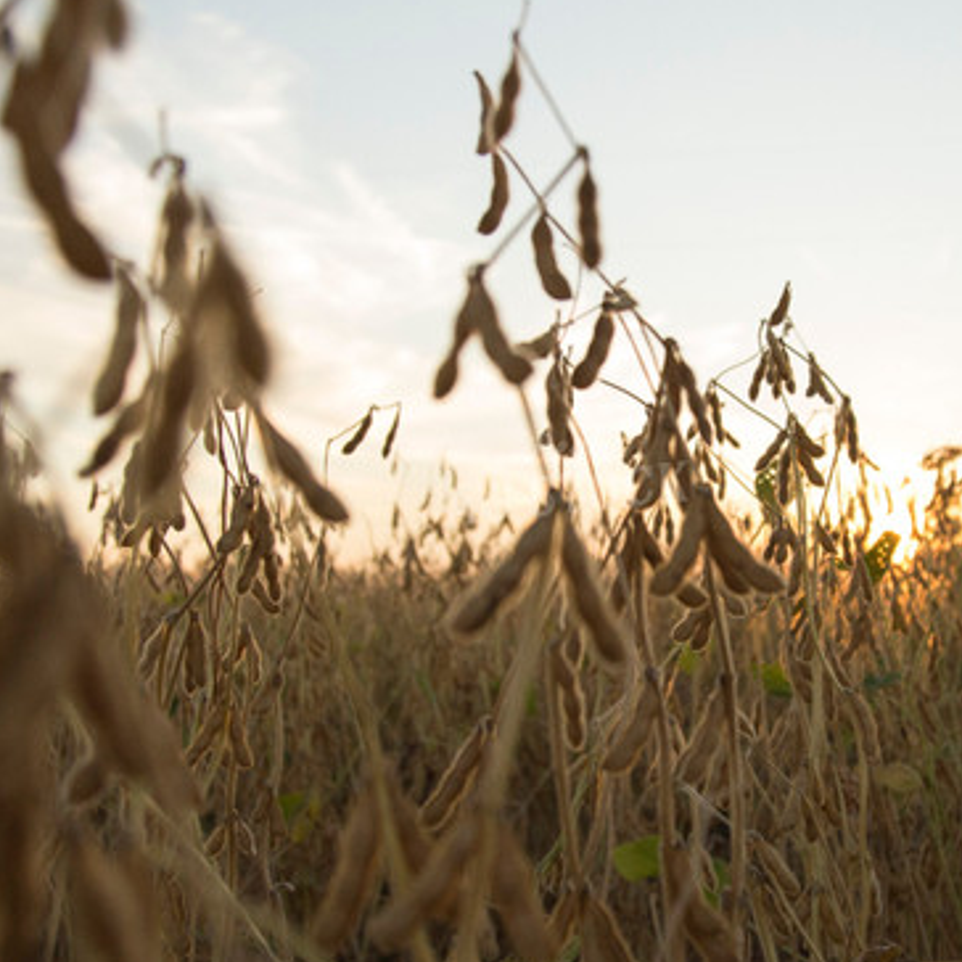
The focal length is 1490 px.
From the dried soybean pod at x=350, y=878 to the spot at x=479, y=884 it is 3.5cm.
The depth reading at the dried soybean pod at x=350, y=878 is 40.7cm.
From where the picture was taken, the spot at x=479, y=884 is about 40.9cm away.
